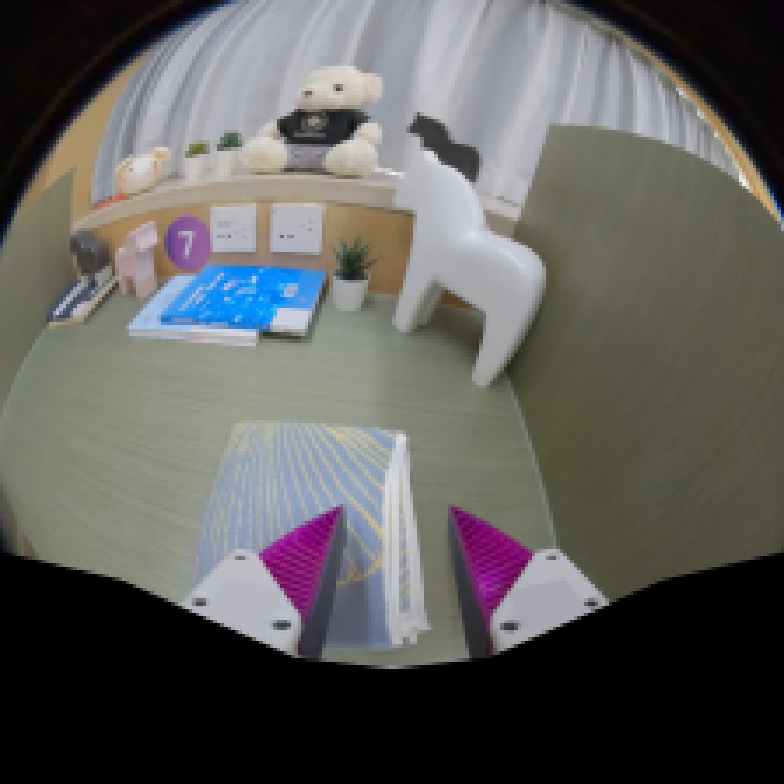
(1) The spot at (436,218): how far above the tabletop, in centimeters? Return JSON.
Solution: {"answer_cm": 18.2}
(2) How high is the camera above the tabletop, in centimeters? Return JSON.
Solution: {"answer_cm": 26.5}
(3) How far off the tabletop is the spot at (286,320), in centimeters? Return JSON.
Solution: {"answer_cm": 2.9}
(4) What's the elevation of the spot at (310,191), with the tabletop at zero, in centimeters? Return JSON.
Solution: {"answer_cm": 17.5}
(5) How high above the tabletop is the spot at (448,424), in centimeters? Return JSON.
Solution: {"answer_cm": 0.0}
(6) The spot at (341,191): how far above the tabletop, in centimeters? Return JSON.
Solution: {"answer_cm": 17.9}
